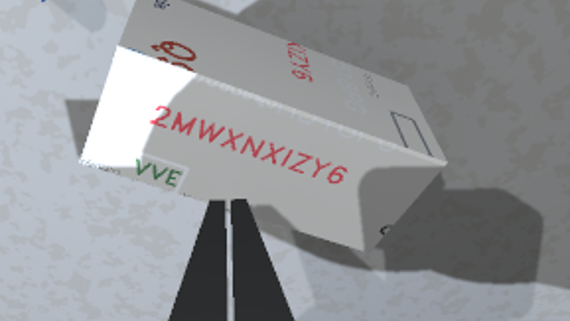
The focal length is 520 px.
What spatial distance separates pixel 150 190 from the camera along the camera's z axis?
17.1cm

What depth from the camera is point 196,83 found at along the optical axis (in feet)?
0.348

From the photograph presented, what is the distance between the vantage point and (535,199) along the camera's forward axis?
18.6 cm

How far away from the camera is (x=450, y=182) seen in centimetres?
17.8

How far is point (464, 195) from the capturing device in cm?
18.2

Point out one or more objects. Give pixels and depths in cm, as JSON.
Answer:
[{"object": "box", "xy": [259, 125], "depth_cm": 11.4}]

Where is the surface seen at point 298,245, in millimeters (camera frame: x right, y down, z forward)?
(4, 29, 193)

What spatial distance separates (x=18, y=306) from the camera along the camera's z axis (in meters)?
0.207

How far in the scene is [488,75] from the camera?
153mm

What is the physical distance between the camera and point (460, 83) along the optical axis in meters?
0.154
